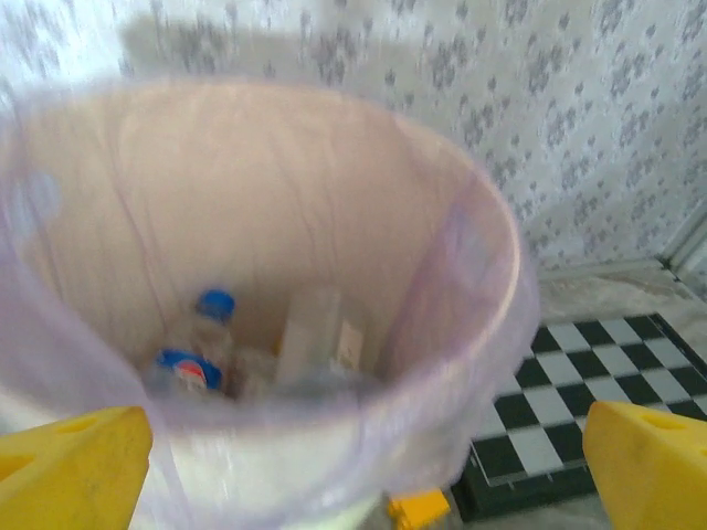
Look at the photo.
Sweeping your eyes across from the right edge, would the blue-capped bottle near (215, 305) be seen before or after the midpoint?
after
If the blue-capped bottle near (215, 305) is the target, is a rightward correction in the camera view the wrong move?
yes
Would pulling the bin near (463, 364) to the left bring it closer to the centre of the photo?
yes
